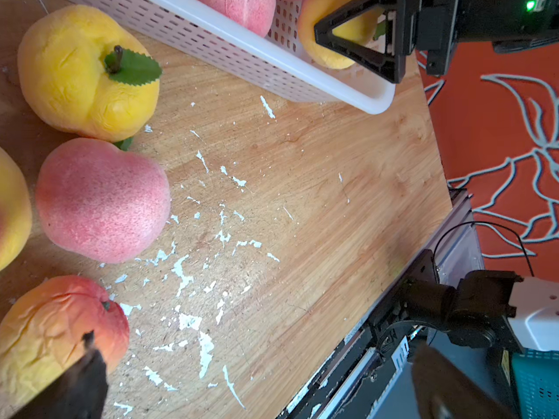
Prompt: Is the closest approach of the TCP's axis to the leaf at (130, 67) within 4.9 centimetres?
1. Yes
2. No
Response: 2.

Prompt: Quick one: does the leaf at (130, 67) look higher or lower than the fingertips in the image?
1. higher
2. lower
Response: 1.

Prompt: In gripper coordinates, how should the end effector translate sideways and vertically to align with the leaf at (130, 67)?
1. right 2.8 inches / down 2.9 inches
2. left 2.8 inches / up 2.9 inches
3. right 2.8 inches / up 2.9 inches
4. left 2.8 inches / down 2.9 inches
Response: 2.

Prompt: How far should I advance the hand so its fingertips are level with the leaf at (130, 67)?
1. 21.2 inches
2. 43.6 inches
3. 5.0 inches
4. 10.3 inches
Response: 3.

